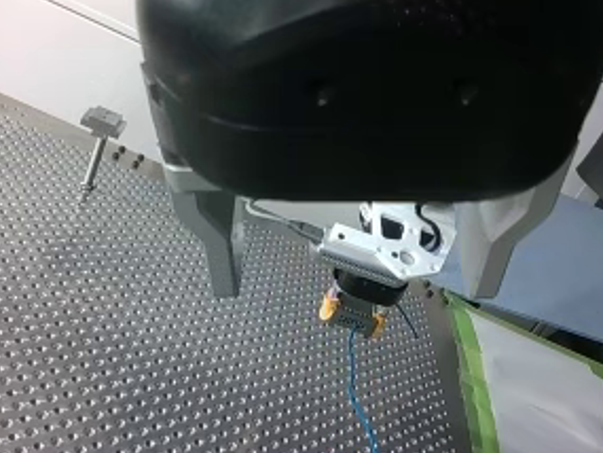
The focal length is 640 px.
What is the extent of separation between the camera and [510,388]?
2.926 feet

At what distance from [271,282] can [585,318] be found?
0.62 meters

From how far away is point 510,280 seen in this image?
45.58 inches

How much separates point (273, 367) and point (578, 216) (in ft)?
3.31

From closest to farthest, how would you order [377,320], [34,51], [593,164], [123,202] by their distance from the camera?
[377,320] → [123,202] → [34,51] → [593,164]

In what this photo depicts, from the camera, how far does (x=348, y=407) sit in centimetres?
69.7

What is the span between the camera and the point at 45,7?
52.96 inches

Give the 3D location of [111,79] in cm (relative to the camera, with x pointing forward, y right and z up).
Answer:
(140.9, -41.1, 31.8)

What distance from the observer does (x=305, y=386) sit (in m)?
0.70

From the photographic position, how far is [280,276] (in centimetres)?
87.0

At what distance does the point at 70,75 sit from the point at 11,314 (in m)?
0.93

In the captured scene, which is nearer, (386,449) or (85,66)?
(386,449)

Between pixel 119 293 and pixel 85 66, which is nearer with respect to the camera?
pixel 119 293

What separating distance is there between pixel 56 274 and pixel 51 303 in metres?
0.05

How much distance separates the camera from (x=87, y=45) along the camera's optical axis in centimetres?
137.9

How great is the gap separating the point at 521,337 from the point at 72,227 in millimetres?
713

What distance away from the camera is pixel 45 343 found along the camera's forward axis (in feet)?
1.93

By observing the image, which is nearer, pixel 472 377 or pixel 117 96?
pixel 472 377

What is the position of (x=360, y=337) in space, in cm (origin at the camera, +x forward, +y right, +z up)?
(82.7, 7.7, -14.4)

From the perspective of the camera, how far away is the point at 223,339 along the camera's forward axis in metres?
0.70

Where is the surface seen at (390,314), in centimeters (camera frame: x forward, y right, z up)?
(91.8, 12.8, -12.6)

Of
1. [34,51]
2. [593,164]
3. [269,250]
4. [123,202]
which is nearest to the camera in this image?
[123,202]

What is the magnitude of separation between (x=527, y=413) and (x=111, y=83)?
3.496 ft
